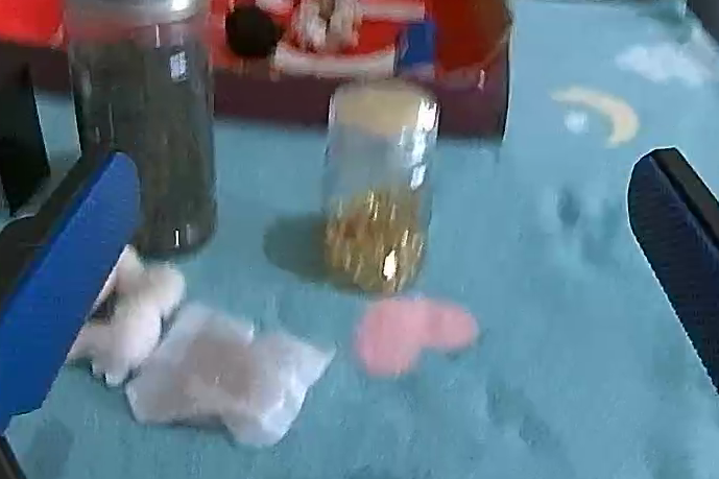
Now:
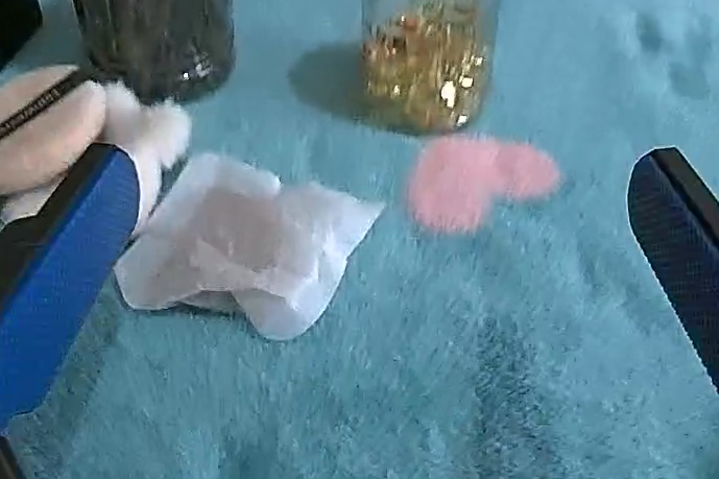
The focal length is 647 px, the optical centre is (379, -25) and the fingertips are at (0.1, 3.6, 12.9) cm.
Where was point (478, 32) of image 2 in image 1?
[415, 219]
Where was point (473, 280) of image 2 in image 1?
[401, 410]
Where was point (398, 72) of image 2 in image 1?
[349, 247]
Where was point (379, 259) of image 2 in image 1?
[330, 393]
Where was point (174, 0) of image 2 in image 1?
[171, 181]
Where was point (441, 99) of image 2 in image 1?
[384, 271]
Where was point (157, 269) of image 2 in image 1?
[159, 395]
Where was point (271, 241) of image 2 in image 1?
[248, 376]
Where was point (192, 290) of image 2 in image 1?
[187, 410]
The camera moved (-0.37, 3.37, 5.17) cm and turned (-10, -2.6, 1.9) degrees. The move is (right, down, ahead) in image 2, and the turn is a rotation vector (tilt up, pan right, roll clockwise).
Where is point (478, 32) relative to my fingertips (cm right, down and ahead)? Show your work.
In image 1: (415, 219)
Lens distortion: too large to triangulate
Depth by eye ≈ 19.6 cm
Right of the camera = (x - centre x) × depth / focal length = (478 - 379) × 19.6 / 647 = 3.0 cm
Down from the camera = (y - centre y) × depth / focal length = (32 - (-25)) × 19.6 / 647 = 1.7 cm
From the fingertips = (right, down, depth) - fingertips = (3.0, 1.7, 19.6) - (0.1, 3.6, 12.9) = (2.9, -1.9, 6.7) cm
Between the fingers? no
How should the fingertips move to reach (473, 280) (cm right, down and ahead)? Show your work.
In image 1: (401, 410)
Lens distortion: significant, but it mostly cancels in the depth
Corrected for the turn = (401, 410) rotated by (10, 2.6, -1.9) degrees = (439, 262)
Parallax in x = 439 - 473 = -34 px
Pixels from centre = 439 - 379 = 60 px
Depth = (focal length × move right - pixels from centre × move ahead) / parallax = (647 × (-0.37) - 60 × 5.17) / (-34) = (-239.39 - 310.2) / (-34) = -549.59 / (-34) = 16.2 cm
Right of the camera ≈ 2.5 cm
Down from the camera ≈ 8.4 cm
From the fingertips = (right, down, depth) - fingertips = (2.5, 8.4, 16.2) - (0.1, 3.6, 12.9) = (2.4, 4.8, 3.3) cm
Between the fingers? no
